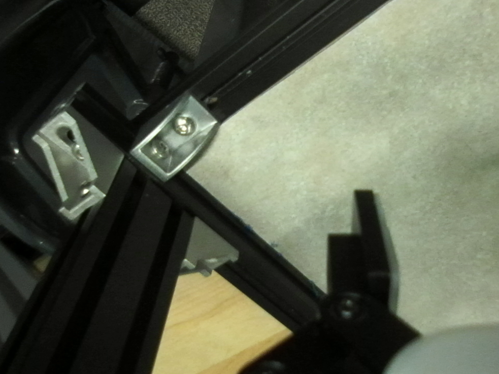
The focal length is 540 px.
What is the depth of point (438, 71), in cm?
21.7
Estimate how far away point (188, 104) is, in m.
0.223
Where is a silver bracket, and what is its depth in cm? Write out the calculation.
Pixel: (171, 141)
Edges: (145, 166), (204, 108)
Apparent size = sqrt((204 - 145)^2 + (166 - 108)^2) = 83 px
Actual size: about 3.4 cm
Depth = focal length * actual size / apparent size = 540 * 3.4 / 83 = 22.1 cm
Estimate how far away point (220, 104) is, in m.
0.225
